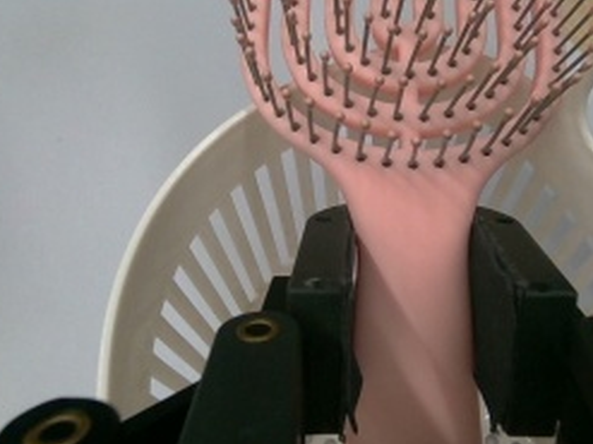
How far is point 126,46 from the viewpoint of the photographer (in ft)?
0.916

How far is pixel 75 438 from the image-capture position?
5.7cm

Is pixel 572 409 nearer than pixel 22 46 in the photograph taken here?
Yes

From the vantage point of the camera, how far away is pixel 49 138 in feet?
0.829

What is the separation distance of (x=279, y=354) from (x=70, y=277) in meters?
0.176

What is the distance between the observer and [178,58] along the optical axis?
27.3 centimetres

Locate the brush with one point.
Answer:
(414, 66)

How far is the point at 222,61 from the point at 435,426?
0.228m

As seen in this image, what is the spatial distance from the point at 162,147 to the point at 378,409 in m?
0.190

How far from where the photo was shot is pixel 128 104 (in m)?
0.260

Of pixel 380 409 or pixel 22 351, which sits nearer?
pixel 380 409

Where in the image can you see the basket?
(195,234)

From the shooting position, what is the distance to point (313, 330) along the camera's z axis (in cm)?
7.1

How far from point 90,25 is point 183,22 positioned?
4.9cm

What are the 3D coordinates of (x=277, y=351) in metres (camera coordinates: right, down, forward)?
(-0.002, 0.015, 0.064)

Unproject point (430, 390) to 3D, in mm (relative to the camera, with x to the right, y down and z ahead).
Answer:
(22, 27, 82)

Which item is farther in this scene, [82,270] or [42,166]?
[42,166]

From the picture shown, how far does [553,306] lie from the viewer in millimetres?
65

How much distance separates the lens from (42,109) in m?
0.262
